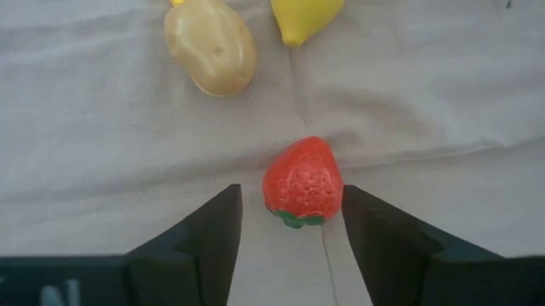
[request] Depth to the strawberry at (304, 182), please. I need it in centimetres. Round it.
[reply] 14 centimetres
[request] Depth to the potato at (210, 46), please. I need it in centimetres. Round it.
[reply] 14 centimetres
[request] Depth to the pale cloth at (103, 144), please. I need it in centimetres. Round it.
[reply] 18 centimetres
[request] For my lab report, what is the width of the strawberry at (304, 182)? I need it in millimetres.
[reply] 43 millimetres
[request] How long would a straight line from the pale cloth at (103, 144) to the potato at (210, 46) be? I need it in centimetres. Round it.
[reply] 10 centimetres
